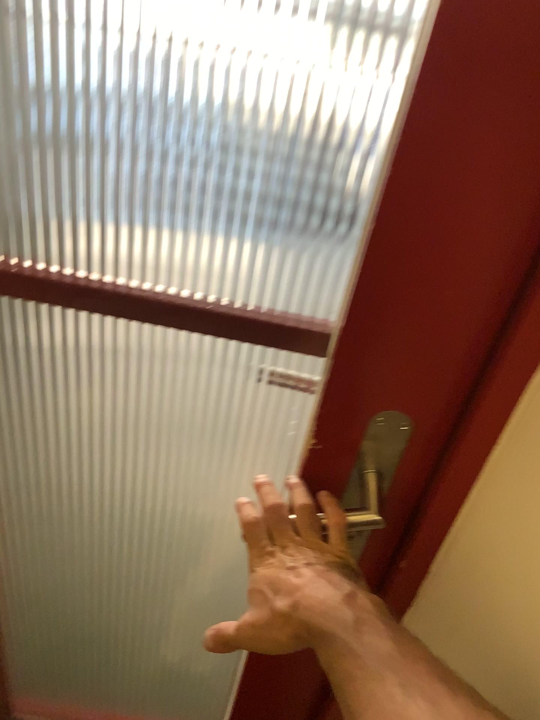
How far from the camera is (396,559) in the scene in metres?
0.62

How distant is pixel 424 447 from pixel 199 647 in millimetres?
988

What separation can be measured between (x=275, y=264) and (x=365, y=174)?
26cm

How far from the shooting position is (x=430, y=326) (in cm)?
47

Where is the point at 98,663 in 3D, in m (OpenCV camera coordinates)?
(-0.39, 0.70, 1.37)

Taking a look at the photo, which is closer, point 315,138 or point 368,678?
point 368,678

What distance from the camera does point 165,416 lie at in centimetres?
206

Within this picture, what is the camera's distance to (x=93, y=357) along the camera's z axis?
7.37 ft

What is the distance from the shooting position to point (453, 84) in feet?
1.23

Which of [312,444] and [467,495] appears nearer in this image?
[467,495]

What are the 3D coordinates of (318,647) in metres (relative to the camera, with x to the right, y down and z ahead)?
(0.03, 0.19, 0.39)

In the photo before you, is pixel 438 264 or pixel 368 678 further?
pixel 438 264

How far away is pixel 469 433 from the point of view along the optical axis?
1.59ft

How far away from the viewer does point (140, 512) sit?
68.1 inches

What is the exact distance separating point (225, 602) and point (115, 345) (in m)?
1.36

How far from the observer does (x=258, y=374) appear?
137 cm

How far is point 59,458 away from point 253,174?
1.13 metres

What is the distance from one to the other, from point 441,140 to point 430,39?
6cm

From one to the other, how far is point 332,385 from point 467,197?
0.62ft

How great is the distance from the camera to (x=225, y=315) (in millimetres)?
568

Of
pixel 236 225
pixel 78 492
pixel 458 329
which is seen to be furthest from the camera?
pixel 78 492

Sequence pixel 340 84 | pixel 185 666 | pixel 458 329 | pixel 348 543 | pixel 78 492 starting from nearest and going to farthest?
pixel 458 329 → pixel 348 543 → pixel 340 84 → pixel 185 666 → pixel 78 492

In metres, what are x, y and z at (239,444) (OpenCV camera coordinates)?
(-0.11, 0.28, 1.98)
